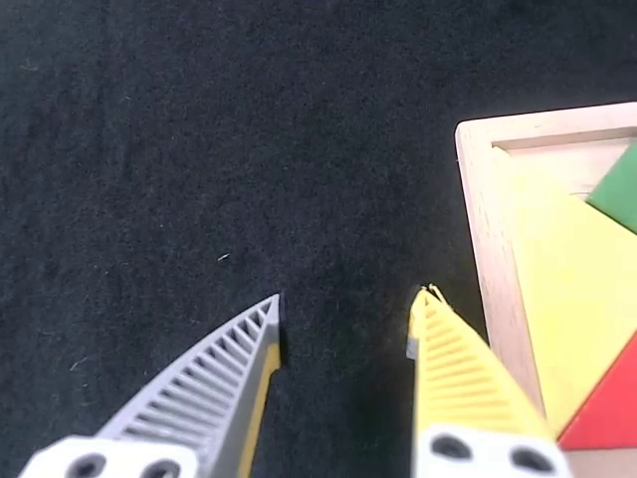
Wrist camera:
Question: Pixel <323, 106> — depth, in inches? A rough figure will do.
Answer: 7 inches

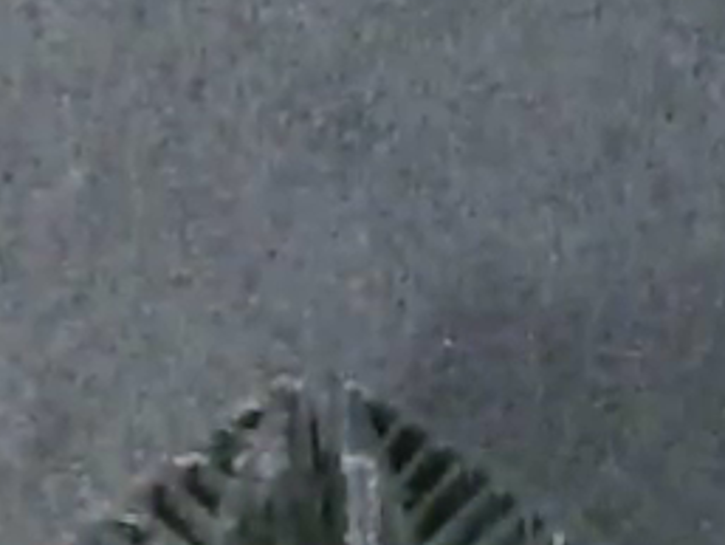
Question: Pixel <283, 103> — depth, in inches? A rough figure will do.
Answer: 6 inches

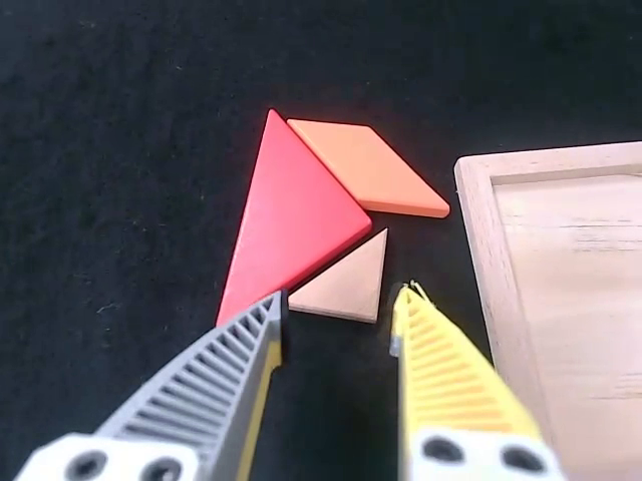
Question: Pixel <69, 410> — depth, in inches? A rough figure will do.
Answer: 6 inches

